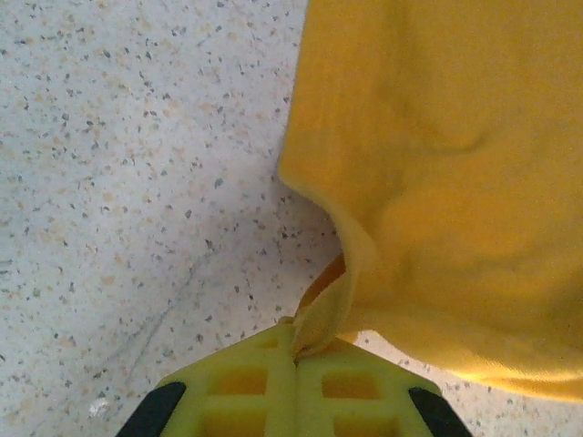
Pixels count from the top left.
Question: If I'm looking through this camera, how far away is point (385, 272)?
Answer: About 161 mm

Question: Compute the depth of point (373, 175) in camera coordinates.
Answer: About 163 mm

Question: Which of point (204, 299) and point (264, 419) is at the front, depth-wise?
Answer: Point (264, 419)

